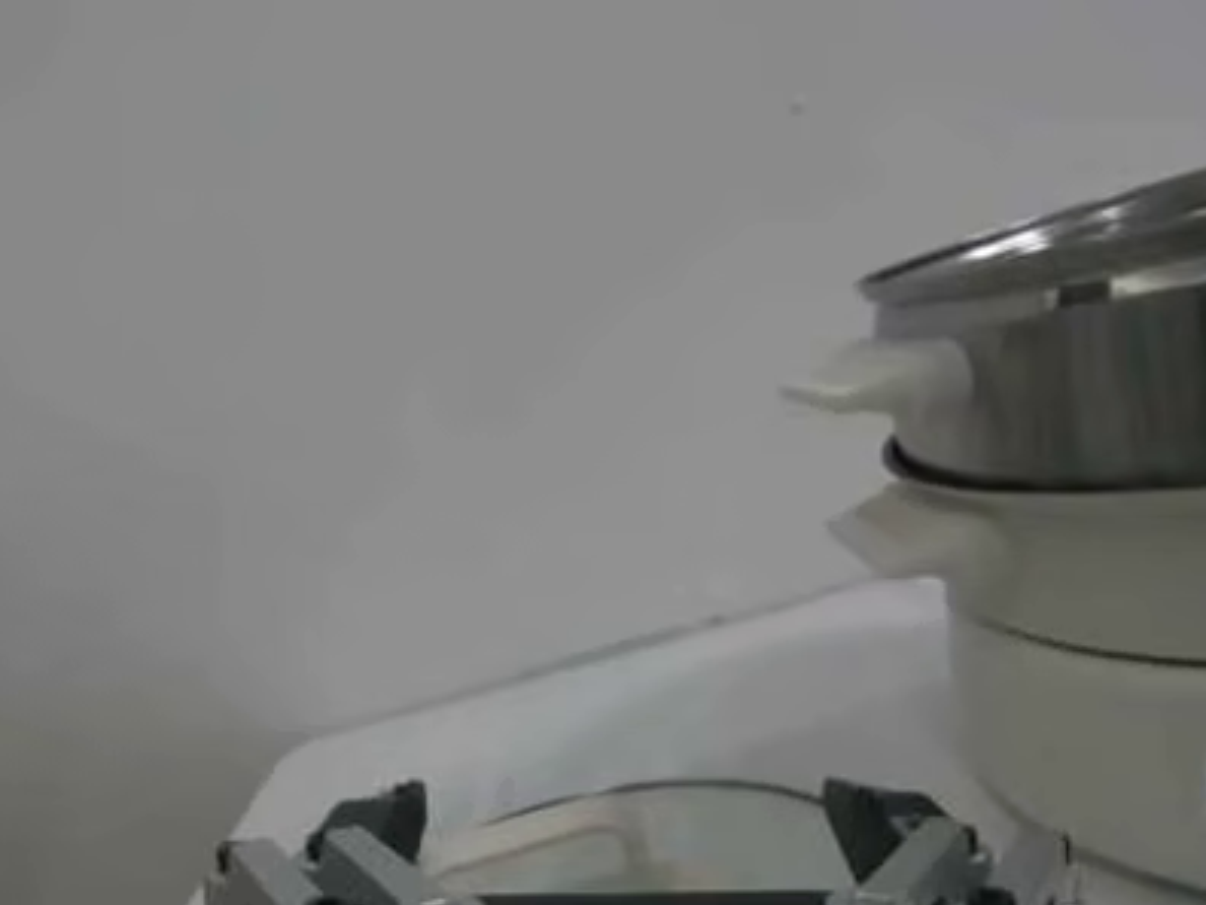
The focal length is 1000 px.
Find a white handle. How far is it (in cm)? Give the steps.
Pixel: (887, 376)
Endpoints: (811, 376), (970, 382)
Size in pixels = sqrt((970 - 811)**2 + (382 - 376)**2) = 159 px
True size ~ 5.7 cm
Depth = focal length * true size / size in pixels = 1000 * 5.7 / 159 = 35.8 cm
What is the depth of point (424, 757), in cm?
63.8
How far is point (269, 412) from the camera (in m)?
0.68
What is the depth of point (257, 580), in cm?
70.7
